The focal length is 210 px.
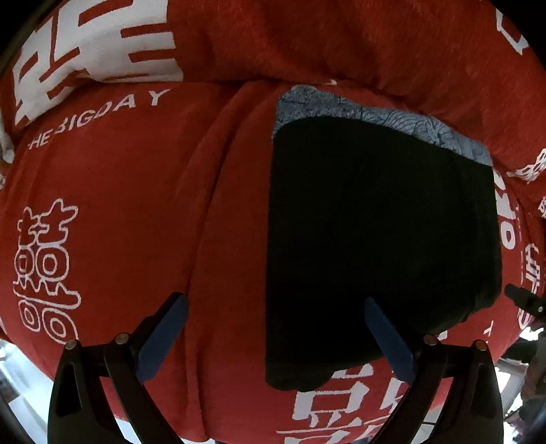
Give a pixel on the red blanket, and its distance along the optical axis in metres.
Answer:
[137, 205], 0.167 metres

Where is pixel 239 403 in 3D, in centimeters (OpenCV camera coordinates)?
(-3.5, 16.9, 15.7)

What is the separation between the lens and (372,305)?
0.093 m

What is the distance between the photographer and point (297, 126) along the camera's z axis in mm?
128

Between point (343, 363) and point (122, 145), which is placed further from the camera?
point (122, 145)

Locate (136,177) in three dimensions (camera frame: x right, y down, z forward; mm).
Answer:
(-135, -55, 169)

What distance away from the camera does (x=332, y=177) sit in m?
0.118

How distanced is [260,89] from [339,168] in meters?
0.170

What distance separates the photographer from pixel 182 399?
156 millimetres

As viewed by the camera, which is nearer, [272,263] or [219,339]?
[272,263]

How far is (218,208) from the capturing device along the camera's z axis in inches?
7.29

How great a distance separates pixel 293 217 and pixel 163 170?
0.142 meters

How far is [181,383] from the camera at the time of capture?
15.8 centimetres

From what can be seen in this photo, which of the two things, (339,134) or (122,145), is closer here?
(339,134)

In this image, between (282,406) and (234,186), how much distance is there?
22.1 cm

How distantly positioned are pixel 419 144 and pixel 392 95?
0.159 m

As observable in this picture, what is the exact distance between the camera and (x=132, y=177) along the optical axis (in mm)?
168

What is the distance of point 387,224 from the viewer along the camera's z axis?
4.52 inches
